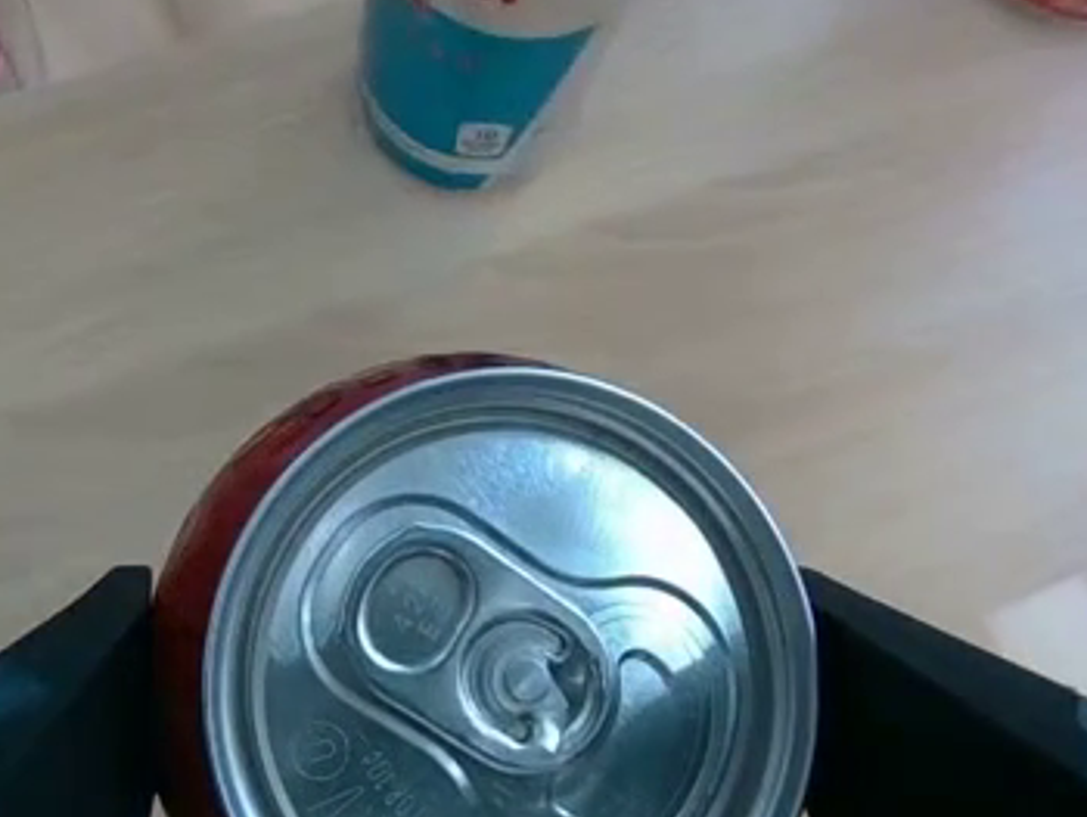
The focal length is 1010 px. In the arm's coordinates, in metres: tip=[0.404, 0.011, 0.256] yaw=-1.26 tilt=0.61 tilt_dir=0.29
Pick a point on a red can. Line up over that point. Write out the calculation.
Red can: pixel (486, 709)
Where the gripper would land: (496, 620)
Gap right in the image: about -0.003 m
Gap up in the image: about -0.010 m
Image right, in the arm's axes = (cos(yaw), sin(yaw)) = (cos(-1.26), sin(-1.26)) = (0.306, -0.952)
Image up, in the arm's axes = (-sin(yaw), cos(yaw)) = (0.952, 0.306)
Move = gap right * image right + gap up * image up = -0.003 * (0.306, -0.952) + (-0.010) * (0.952, 0.306) = (-0.010, 0.000) m
Target = tip + move = (0.404, 0.011) + (-0.010, 0.000) = (0.394, 0.011) m
Length of the move = sqrt((-0.010)^2 + 0.000^2) = 0.010 m
Lined up already (within 0.02 m)? 0.010 < 0.02, so yes
